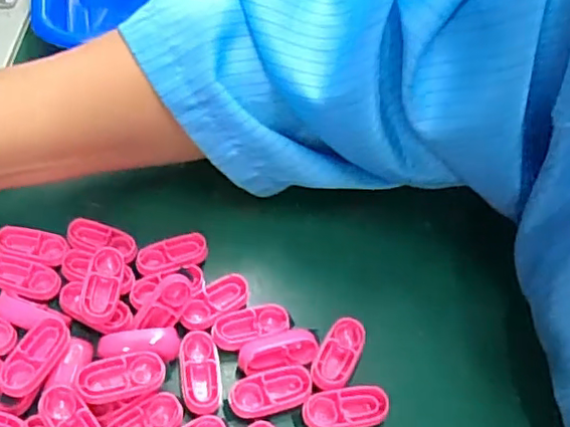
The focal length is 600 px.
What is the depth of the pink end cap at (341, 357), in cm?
25.5
